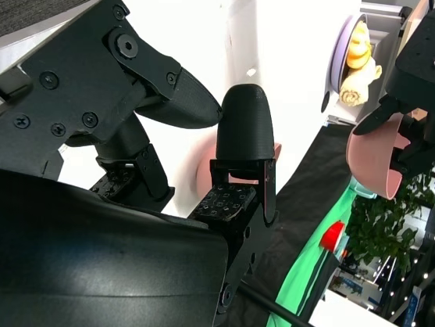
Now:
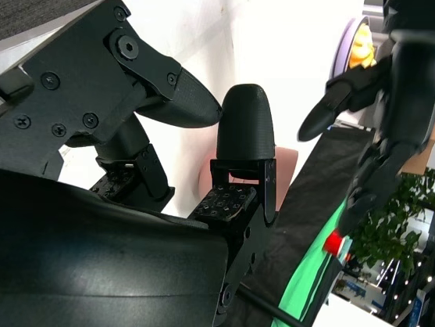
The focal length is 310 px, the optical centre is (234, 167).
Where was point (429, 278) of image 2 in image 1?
[425, 275]
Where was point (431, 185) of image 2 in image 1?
[428, 182]
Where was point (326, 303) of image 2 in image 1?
[322, 299]
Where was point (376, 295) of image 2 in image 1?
[373, 291]
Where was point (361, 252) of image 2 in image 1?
[357, 249]
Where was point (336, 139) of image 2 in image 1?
[333, 136]
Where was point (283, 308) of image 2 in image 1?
[280, 303]
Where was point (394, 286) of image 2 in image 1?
[391, 283]
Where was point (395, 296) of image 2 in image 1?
[391, 293]
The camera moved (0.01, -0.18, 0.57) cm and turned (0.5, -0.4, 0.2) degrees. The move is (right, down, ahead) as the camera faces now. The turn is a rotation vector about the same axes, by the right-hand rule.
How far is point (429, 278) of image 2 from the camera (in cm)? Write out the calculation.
Match in image 1: (425, 275)
Lens distortion: small
Corrected for the turn = (425, 275) rotated by (-0.5, 0.4, -0.2) degrees = (429, 278)
Shift in x = 429 − 429 = 0 px, too small to triangulate
Depth ≈ 501.2 cm
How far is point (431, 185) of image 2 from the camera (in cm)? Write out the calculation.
Match in image 1: (428, 182)
Lens distortion: small
Corrected for the turn = (428, 182) rotated by (-0.5, 0.4, -0.2) degrees = (431, 184)
Shift in y = 184 − 185 = -1 px, too small to triangulate
Depth ≈ 365.5 cm
